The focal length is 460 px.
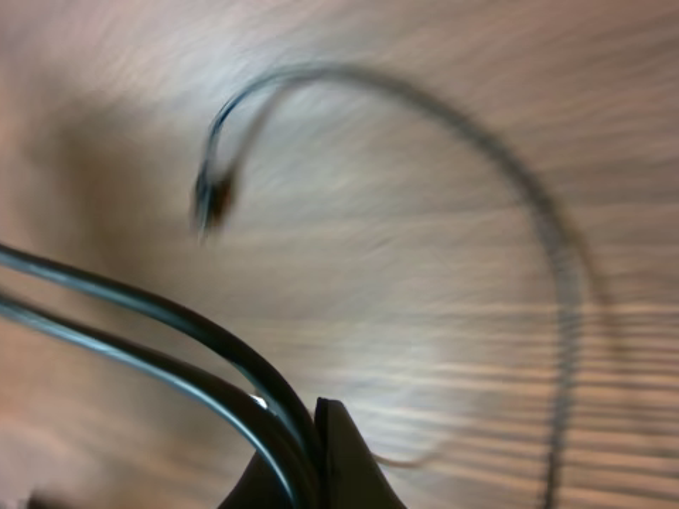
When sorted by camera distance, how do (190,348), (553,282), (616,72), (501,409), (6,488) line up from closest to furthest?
(616,72) → (553,282) → (501,409) → (190,348) → (6,488)

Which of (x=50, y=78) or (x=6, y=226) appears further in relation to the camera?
(x=6, y=226)

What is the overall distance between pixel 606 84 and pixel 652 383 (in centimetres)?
9.7

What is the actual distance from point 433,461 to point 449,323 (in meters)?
0.070

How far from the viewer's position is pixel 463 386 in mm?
188

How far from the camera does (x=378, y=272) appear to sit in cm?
19.1

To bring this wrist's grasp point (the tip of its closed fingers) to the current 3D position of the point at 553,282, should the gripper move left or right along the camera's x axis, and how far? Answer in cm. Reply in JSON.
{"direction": "right", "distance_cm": 7.8}

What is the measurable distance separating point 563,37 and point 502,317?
3.69 inches

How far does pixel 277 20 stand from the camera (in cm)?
17.8

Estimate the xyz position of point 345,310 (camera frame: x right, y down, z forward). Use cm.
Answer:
(0.3, 2.5, 20.5)

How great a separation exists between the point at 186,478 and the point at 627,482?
0.270 m

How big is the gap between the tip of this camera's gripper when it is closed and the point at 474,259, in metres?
0.098

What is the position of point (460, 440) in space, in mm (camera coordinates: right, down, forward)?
(51, 79, 196)

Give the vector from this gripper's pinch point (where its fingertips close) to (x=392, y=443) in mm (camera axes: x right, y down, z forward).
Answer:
(30, 54, 120)

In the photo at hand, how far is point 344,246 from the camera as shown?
0.640 feet

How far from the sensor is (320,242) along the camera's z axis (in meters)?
0.200

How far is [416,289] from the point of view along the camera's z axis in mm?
185

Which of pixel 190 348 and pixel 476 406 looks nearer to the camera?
pixel 476 406

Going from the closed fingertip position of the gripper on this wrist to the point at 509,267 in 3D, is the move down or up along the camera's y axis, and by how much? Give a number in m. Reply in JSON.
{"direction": "up", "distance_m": 0.030}

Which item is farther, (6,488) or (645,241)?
(6,488)

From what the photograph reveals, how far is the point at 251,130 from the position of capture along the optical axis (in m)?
0.200

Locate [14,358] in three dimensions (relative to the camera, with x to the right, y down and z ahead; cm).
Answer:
(-29.7, 9.5, 40.1)

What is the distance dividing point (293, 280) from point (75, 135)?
16.4 cm

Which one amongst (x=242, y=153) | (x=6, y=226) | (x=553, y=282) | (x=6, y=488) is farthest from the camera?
(x=6, y=488)

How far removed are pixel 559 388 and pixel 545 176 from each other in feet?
0.253

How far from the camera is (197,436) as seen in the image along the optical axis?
0.292 meters

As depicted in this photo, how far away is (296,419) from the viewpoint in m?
0.080
